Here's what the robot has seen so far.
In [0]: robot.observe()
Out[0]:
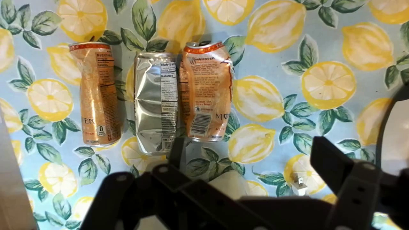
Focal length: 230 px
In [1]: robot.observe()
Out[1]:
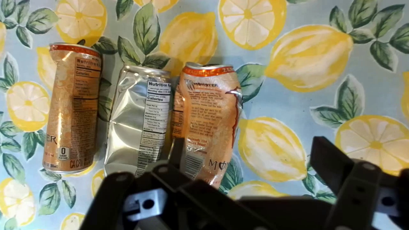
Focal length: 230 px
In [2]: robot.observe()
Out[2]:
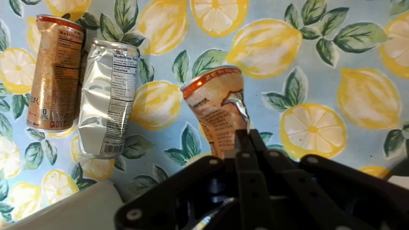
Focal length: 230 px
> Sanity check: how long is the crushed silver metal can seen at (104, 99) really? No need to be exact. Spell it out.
Six inches
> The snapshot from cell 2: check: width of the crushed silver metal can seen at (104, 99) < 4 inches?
Yes
